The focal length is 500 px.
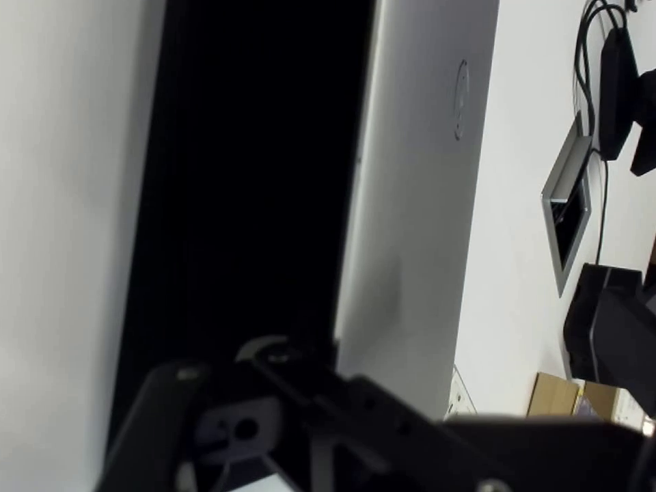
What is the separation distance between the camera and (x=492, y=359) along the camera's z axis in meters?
0.458

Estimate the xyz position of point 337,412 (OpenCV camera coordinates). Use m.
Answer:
(0.002, 0.029, 0.089)

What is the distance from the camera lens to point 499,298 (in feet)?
1.492

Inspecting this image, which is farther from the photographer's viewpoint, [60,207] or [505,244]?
[505,244]

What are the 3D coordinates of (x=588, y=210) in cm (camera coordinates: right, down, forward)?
(35.7, -4.9, 66.2)

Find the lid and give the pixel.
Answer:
(420, 205)

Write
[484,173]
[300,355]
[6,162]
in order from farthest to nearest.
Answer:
1. [484,173]
2. [6,162]
3. [300,355]

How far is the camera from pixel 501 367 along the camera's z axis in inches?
18.86

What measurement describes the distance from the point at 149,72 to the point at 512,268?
0.390 m

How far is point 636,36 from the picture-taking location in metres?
0.784

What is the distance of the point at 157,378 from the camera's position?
10.8 centimetres

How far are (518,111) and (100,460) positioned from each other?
16.26 inches

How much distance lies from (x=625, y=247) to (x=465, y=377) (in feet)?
2.251

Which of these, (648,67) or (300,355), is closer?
(300,355)

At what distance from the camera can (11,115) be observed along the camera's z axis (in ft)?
0.498

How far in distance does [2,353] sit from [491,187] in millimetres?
359

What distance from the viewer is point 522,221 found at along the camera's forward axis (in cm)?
48.2

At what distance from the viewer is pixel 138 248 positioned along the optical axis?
184 millimetres
